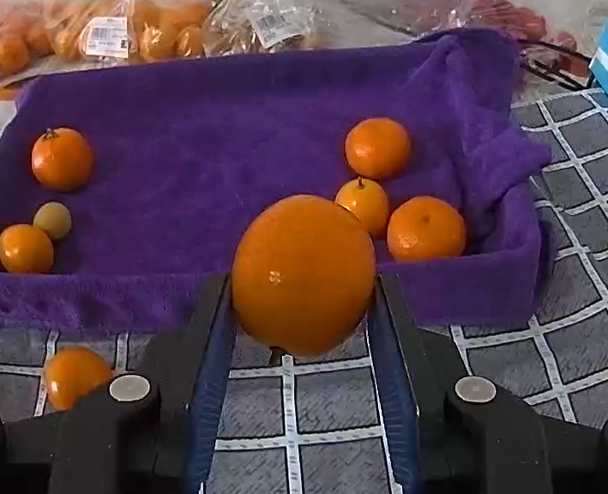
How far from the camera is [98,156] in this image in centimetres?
35.2

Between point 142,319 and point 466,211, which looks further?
point 466,211

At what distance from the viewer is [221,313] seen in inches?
4.16

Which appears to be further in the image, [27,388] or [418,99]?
[418,99]

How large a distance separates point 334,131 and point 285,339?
26.0 centimetres

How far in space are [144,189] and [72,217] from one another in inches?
1.99

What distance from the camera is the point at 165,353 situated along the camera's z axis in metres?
0.092

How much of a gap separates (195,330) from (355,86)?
1.035ft

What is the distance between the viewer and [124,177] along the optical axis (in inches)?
13.25

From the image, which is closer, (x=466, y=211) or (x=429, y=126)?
(x=466, y=211)

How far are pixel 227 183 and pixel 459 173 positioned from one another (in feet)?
0.471

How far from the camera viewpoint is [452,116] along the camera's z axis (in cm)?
33.4

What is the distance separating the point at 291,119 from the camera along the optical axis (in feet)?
1.200

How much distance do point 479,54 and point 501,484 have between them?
0.369 meters

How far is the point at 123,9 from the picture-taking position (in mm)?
419

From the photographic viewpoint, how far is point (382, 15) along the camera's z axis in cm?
39.4

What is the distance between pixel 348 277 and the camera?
11.1cm

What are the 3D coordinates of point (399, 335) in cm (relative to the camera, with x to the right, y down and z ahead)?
(1.8, 1.7, 9.7)

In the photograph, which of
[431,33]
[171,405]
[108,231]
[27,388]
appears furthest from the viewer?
[431,33]

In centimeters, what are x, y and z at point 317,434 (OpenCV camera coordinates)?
(0.6, 8.4, 22.7)

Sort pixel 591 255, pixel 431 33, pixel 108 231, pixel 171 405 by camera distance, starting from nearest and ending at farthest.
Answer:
pixel 171 405 → pixel 591 255 → pixel 108 231 → pixel 431 33

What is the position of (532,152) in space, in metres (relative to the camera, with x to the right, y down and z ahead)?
(0.125, -0.048, 0.267)

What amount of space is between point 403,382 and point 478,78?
13.10 inches
